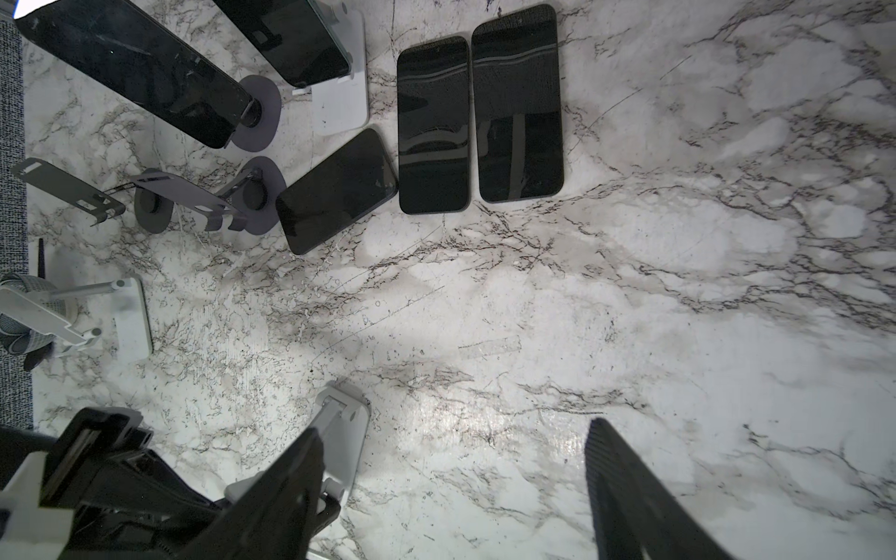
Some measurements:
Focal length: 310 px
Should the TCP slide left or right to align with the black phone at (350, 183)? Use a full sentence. Relative to my fingers, the black phone at (350, 183) is on my left.
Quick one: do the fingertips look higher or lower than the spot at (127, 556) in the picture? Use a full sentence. In the picture, the fingertips appear higher than the spot at (127, 556).
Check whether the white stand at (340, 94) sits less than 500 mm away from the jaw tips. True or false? True
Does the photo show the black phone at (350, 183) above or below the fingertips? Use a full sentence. The black phone at (350, 183) appears above the fingertips in the photo.
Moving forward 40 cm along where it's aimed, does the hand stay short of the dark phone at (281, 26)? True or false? False
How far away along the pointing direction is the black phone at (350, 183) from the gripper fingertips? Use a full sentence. Only counting the approach direction, the black phone at (350, 183) is forward of the fingertip plane by 26.6 cm.
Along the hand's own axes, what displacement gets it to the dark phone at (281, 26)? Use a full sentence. Move the gripper 12.0 cm left, 13.7 cm up and 24.7 cm forward.
